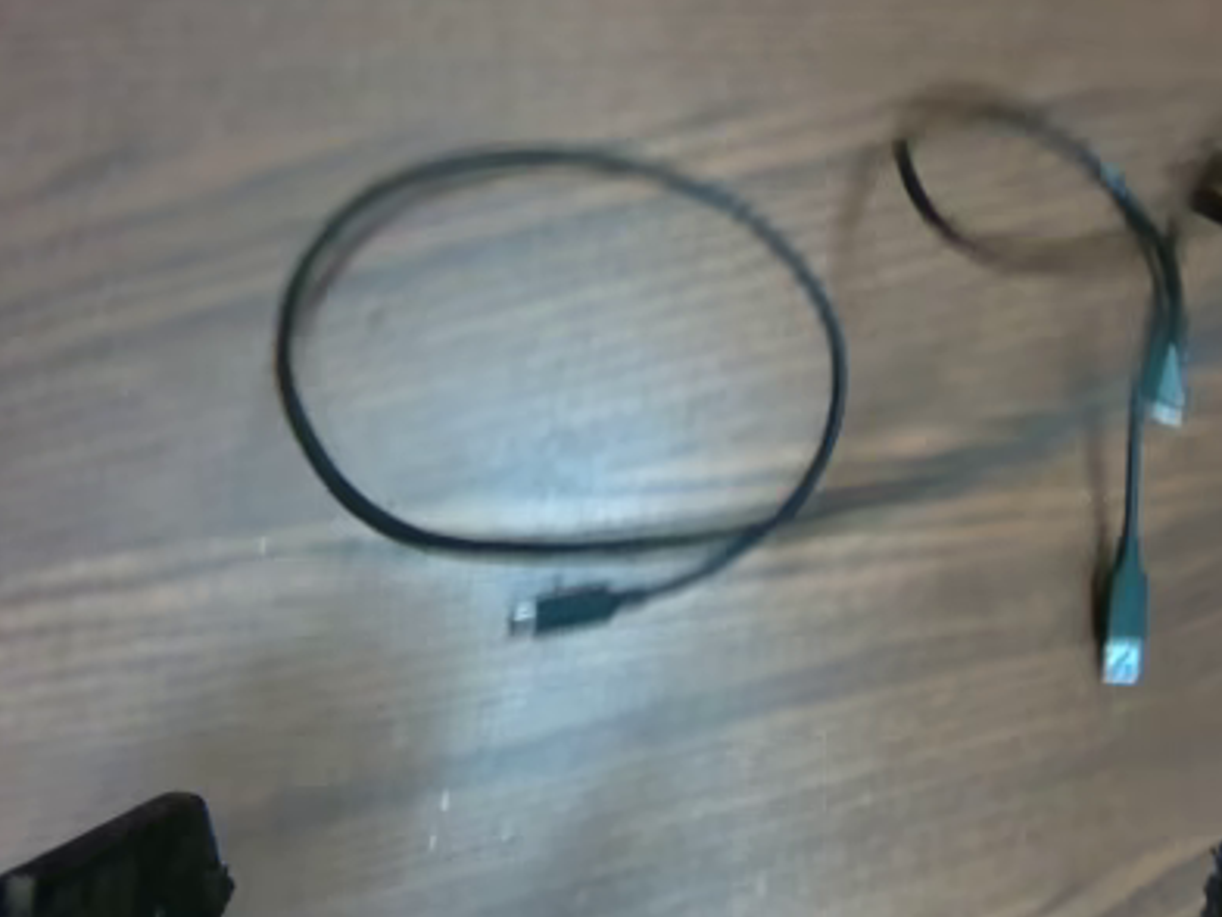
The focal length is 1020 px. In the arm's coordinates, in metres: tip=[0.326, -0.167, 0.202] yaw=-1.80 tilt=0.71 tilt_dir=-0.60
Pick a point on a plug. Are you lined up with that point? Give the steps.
Plug: pixel (584, 606)
Spot straight below the gripper: (511, 749)
Offset right in the picture: about 0.020 m
Offset up in the picture: about 0.042 m
Picture right, in the arm's axes = (cos(yaw), sin(yaw)) = (cos(-1.80), sin(-1.80)) = (-0.227, -0.974)
Picture up, in the arm's axes = (-sin(yaw), cos(yaw)) = (0.974, -0.227)
Move = offset right * picture right + offset up * picture up = 0.020 * (-0.227, -0.974) + 0.042 * (0.974, -0.227) = (0.036, -0.029) m
New position = tip + move = (0.326, -0.167) + (0.036, -0.029) = (0.362, -0.196) m
Length of the move = sqrt(0.036^2 + (-0.029)^2) = 0.046 m
Lined up (within 0.02 m)? 0.046 >= 0.02, so no
